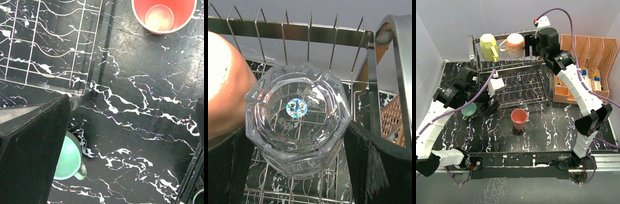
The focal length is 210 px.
lateral move to align with the teal-green cup seen at (x=68, y=160) = Left by 121 millimetres.
remaining stroke from the gripper tips to the teal-green cup seen at (x=68, y=160) = 50 millimetres.
